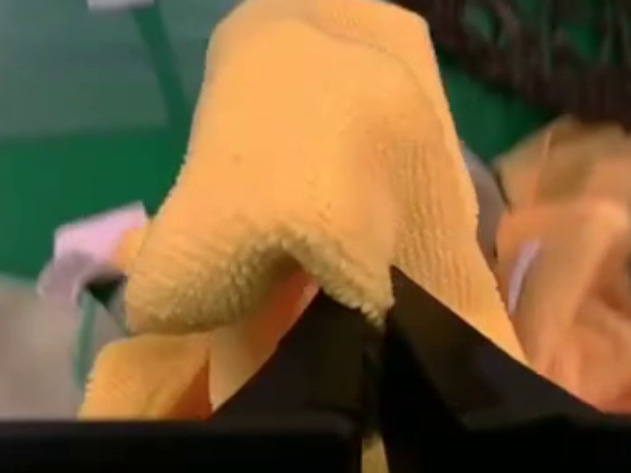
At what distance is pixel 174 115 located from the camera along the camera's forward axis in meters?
0.326

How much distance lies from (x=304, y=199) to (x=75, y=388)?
0.211 meters

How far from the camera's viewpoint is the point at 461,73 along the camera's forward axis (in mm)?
350

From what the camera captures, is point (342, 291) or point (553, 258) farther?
point (553, 258)

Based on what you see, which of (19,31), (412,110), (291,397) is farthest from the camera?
(19,31)

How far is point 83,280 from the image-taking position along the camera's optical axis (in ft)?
0.909

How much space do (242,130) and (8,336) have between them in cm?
22.0

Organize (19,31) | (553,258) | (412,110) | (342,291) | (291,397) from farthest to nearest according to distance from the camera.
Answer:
(19,31) > (553,258) > (412,110) > (342,291) > (291,397)

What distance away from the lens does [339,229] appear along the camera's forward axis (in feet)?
0.294

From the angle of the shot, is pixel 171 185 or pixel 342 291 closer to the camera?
pixel 342 291

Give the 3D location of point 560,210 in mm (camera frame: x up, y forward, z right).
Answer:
(11, 248, 101)

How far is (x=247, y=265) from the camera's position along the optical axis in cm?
9.2

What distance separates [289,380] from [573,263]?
193 millimetres

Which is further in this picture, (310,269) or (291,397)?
(310,269)

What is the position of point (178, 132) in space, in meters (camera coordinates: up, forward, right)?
(0.058, 0.324, -0.076)

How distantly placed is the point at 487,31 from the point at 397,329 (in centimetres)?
20.7

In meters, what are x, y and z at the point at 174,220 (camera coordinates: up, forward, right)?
(0.003, 0.097, -0.023)

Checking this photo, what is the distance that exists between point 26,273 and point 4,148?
7.2cm

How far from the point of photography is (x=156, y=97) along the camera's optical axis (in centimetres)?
32.9

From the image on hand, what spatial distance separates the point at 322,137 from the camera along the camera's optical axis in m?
0.099

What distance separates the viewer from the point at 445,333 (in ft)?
0.259

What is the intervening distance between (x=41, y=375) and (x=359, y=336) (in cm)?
23.1

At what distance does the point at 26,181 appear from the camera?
309 mm
